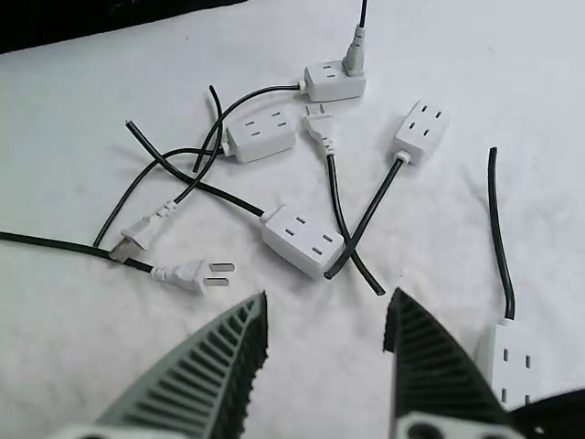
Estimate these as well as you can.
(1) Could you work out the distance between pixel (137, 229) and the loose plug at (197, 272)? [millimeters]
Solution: Roughly 46 mm
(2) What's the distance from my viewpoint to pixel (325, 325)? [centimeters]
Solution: Roughly 23 cm
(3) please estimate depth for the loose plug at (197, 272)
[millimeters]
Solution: Roughly 237 mm
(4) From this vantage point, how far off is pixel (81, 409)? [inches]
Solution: Roughly 8 in
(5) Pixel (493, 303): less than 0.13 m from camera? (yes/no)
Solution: No
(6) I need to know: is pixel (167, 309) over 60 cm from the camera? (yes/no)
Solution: No
